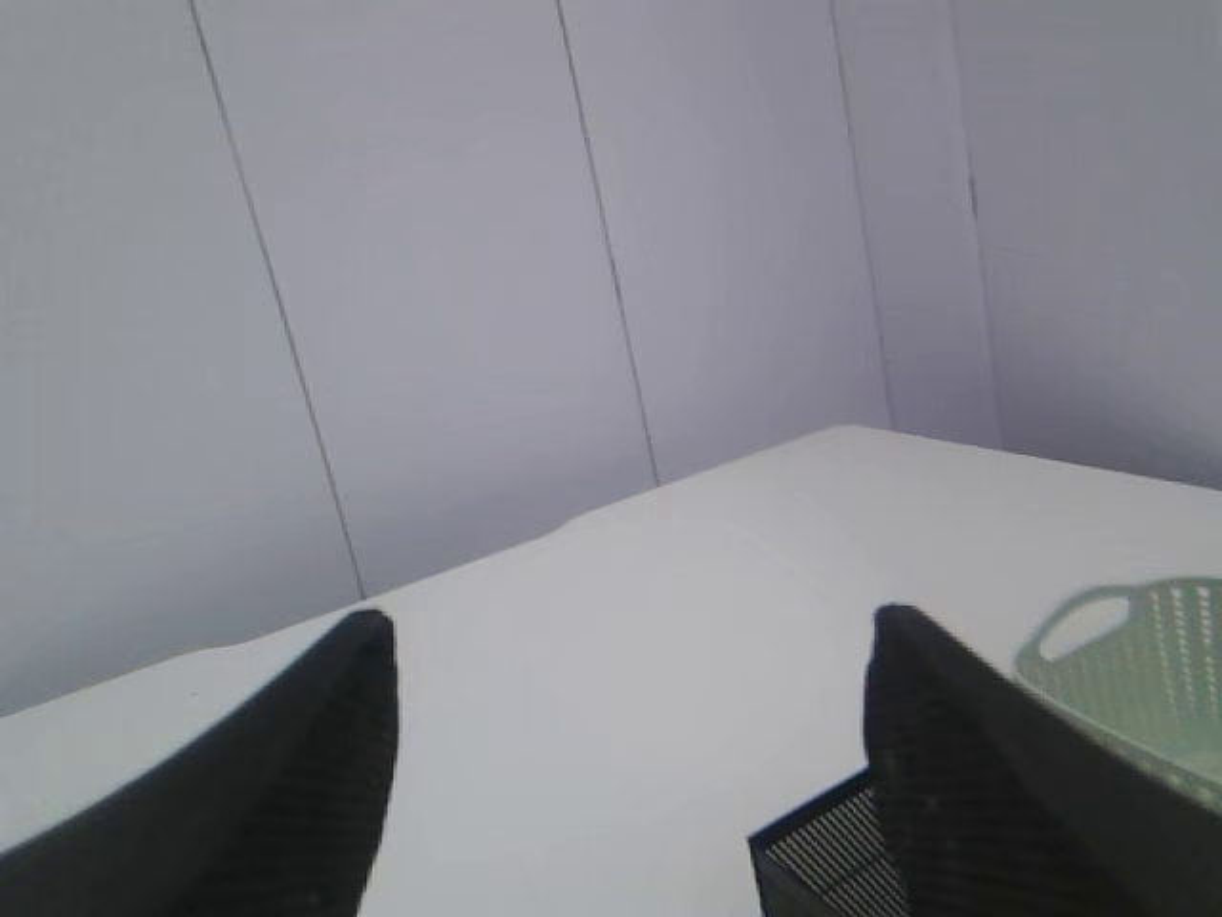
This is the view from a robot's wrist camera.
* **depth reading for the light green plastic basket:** 48 cm
